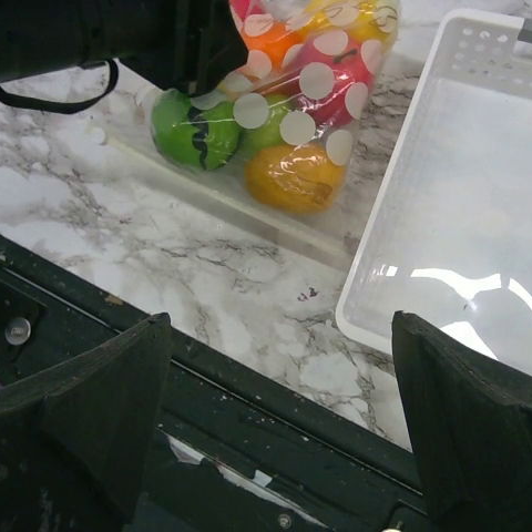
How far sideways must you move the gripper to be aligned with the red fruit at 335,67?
For the red fruit at 335,67: 36 mm right.
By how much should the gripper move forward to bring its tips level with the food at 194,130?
246 mm forward.
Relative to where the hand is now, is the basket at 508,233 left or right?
The basket at 508,233? right.
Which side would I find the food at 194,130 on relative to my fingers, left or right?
Going by the photo, left.
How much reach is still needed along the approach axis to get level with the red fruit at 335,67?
Estimated 281 mm.
